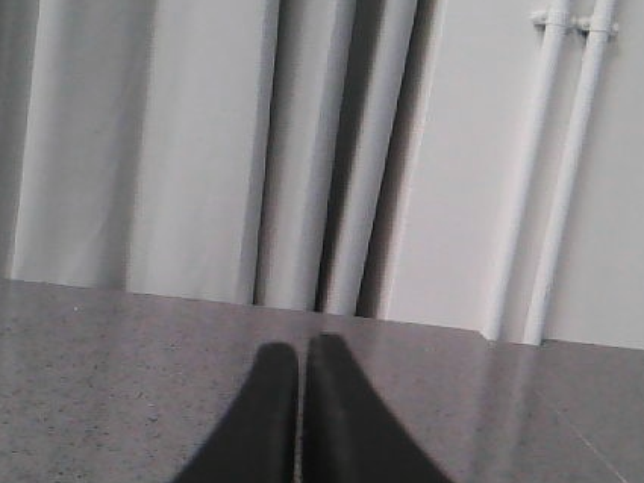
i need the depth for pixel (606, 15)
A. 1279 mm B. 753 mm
B
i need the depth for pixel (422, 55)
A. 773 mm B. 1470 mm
A
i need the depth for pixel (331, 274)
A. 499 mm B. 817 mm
B
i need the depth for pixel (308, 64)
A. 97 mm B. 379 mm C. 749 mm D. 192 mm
C
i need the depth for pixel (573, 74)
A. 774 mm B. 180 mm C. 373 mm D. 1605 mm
A
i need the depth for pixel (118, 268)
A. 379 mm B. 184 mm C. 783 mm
C
